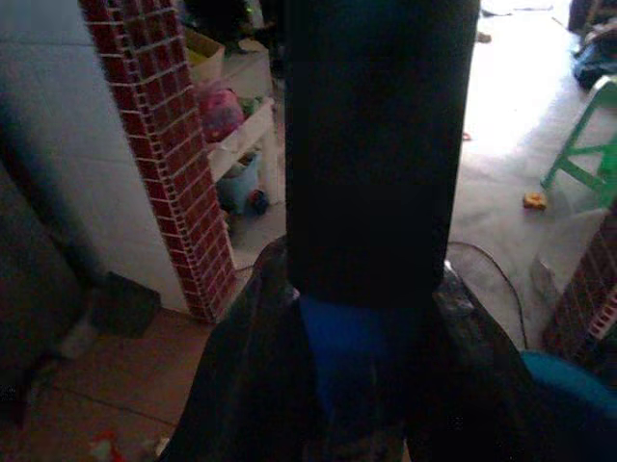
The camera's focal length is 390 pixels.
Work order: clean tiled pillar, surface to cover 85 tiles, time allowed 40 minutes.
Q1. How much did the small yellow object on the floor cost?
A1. Can't tell from the photo.

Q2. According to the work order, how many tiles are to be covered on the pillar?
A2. 85 tiles

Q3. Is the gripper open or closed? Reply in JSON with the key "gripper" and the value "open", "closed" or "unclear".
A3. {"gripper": "unclear"}

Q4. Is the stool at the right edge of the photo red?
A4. No, the stool is green.

Q5. Does pixel (121, 397) or the spot seen at (352, 351) sit farther from the camera? Tell me briefly.
A5. Pixel (121, 397), I'd say.

